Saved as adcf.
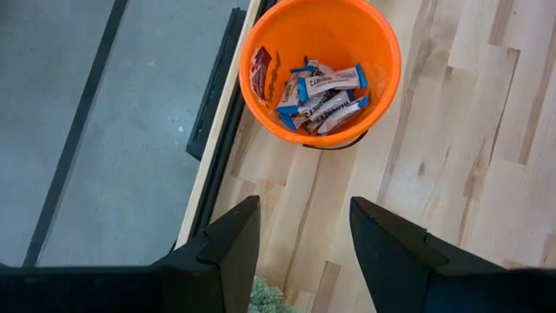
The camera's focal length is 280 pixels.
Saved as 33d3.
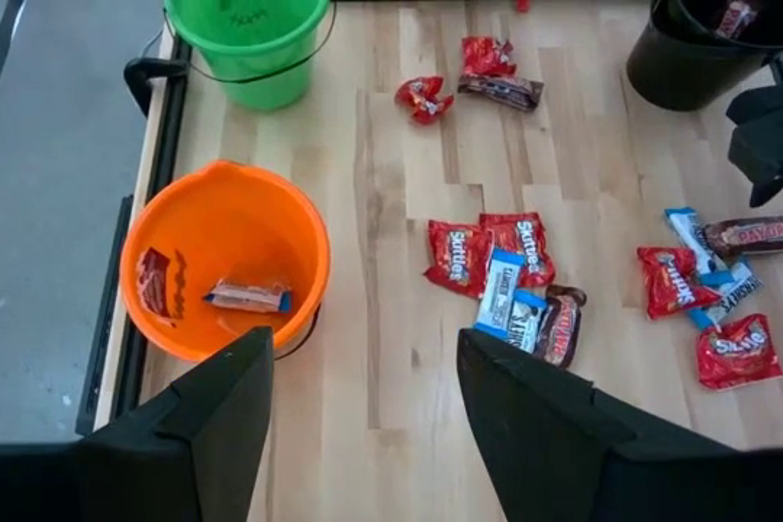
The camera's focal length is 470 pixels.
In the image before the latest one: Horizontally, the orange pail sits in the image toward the right.
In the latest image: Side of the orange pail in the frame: left.
